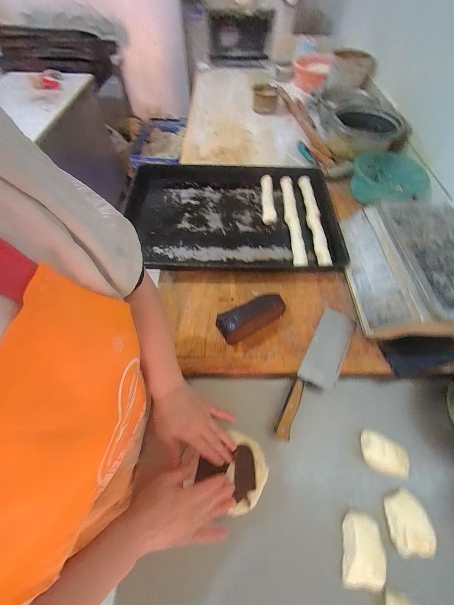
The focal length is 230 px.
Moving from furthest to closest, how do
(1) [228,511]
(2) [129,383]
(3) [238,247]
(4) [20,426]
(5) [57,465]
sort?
1. (3) [238,247]
2. (1) [228,511]
3. (2) [129,383]
4. (5) [57,465]
5. (4) [20,426]

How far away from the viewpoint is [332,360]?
1.621 ft

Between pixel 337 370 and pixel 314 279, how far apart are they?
237mm

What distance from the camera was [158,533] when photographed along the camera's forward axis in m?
0.323

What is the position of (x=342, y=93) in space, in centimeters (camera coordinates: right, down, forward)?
(72.7, -131.5, 143.9)

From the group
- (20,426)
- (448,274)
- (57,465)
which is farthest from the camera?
(448,274)

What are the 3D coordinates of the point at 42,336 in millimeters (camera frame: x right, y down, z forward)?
(-143, 27, 178)

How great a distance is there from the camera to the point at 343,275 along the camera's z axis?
59.3cm

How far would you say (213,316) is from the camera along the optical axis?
545 mm

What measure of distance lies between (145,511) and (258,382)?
299mm

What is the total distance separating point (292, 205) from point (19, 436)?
827 millimetres

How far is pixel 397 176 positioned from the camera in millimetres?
834

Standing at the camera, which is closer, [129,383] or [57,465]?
[57,465]

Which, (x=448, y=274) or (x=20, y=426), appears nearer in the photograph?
(x=20, y=426)

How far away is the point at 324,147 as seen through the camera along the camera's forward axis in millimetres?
1059

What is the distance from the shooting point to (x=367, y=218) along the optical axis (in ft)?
2.010

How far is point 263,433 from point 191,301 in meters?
0.338

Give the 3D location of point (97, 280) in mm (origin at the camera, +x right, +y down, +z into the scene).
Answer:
(-133, -23, 236)

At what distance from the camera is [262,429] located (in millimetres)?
496

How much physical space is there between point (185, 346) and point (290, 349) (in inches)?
9.12

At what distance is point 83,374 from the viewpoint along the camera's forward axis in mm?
200

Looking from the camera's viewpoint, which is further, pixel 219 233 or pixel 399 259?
pixel 219 233

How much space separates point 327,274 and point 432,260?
0.210 metres
